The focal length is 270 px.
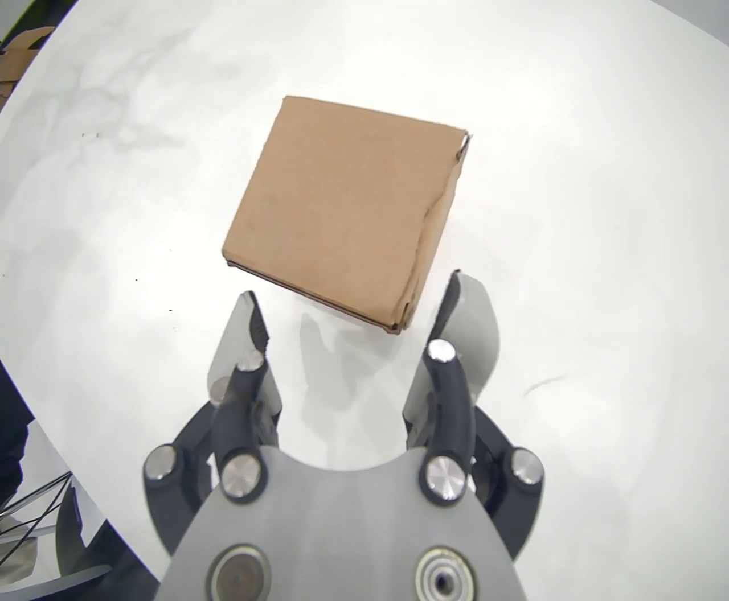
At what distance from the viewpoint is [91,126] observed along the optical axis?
0.250 m

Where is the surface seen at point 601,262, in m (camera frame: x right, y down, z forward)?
(0.153, -0.016, 0.160)

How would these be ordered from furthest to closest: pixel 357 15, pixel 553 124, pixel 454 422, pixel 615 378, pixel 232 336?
1. pixel 357 15
2. pixel 553 124
3. pixel 615 378
4. pixel 232 336
5. pixel 454 422

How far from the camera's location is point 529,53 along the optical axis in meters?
0.183

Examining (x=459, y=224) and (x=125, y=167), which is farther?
(x=125, y=167)

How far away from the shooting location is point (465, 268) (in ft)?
0.579

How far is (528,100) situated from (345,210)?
0.178 m

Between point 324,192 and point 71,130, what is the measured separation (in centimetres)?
34.2

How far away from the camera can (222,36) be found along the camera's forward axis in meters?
0.234

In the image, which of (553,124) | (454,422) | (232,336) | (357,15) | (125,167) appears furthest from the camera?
(125,167)

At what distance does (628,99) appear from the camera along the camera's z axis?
0.167m

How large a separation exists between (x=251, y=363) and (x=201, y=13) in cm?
35.2

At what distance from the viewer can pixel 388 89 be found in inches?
7.88

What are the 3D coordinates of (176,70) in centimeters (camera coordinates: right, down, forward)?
(-16.9, -20.5, 23.9)

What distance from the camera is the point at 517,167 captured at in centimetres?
17.7

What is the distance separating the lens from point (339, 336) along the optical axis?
7.32 inches

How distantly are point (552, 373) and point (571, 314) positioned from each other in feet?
0.125

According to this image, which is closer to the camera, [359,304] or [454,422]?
[454,422]

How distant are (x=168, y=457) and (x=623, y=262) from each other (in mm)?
243

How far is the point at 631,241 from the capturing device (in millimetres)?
158

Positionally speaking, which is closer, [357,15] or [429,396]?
[429,396]

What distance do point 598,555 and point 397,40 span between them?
38.0 centimetres

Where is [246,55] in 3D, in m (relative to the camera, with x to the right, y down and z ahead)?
(-0.096, -0.205, 0.227)
